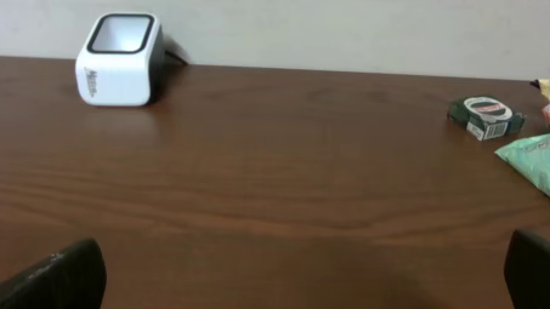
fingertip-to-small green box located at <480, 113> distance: 16.9 inches.
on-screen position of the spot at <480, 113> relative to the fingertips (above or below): Above.
